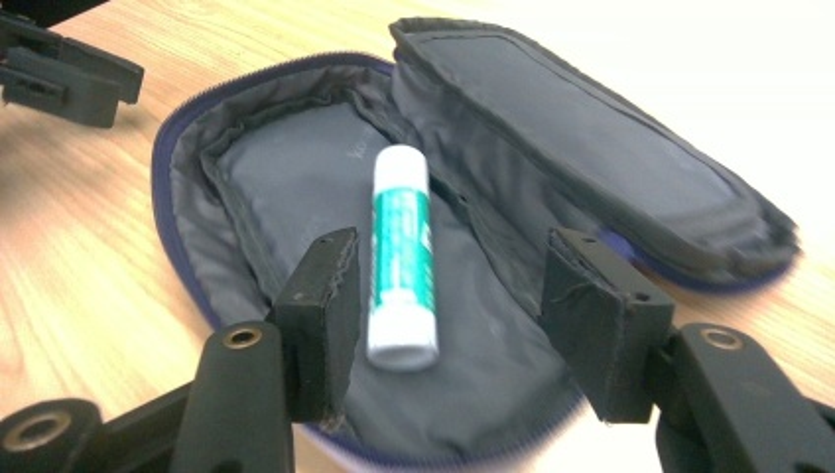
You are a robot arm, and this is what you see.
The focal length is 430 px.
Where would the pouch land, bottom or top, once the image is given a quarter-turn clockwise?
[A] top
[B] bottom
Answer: [B]
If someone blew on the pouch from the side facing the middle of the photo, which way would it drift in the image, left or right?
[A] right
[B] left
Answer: [A]
